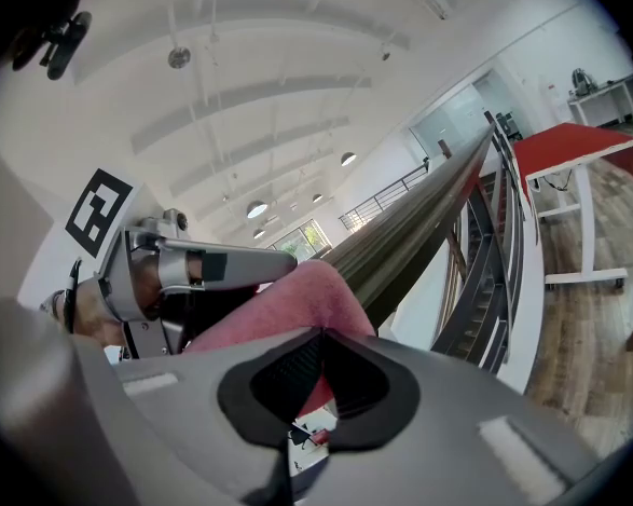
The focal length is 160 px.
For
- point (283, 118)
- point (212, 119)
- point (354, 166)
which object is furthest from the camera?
point (354, 166)

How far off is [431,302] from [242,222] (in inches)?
222.93

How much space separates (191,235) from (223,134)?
8.758 ft

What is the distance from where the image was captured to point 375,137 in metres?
3.810

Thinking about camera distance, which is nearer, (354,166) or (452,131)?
(452,131)

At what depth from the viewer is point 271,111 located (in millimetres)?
2368

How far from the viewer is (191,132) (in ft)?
5.888

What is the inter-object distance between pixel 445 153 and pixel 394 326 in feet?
11.921

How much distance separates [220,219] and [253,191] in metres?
1.359

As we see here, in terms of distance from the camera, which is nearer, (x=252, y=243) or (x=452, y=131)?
(x=452, y=131)

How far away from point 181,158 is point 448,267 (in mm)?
4709

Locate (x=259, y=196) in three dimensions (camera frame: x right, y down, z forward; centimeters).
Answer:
(-172.2, -167.9, 460.1)

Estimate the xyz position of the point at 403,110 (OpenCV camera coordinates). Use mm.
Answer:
(2042, -3372, 2790)

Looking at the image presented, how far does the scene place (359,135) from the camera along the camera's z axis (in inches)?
162.04

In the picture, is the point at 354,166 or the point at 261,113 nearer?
the point at 261,113

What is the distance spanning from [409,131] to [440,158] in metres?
1.983

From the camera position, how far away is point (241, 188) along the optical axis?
3.841 m

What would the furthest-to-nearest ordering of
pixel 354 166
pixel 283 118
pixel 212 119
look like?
1. pixel 354 166
2. pixel 283 118
3. pixel 212 119

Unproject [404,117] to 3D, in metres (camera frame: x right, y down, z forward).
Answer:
(2.086, -3.244, 2.876)

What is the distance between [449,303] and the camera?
6.591ft

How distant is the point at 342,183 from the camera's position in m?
5.965

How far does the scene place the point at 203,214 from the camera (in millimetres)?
3657

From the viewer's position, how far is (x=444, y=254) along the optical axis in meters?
2.151
